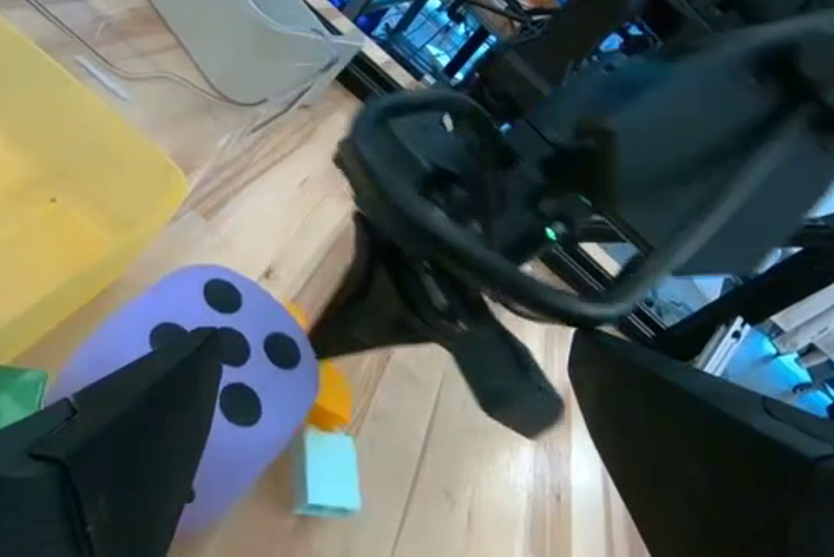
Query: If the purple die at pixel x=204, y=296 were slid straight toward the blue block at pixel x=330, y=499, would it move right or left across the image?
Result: right
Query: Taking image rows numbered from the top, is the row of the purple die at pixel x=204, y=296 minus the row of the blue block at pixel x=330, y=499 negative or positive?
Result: negative
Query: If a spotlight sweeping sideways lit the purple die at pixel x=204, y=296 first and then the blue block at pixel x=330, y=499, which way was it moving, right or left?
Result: right
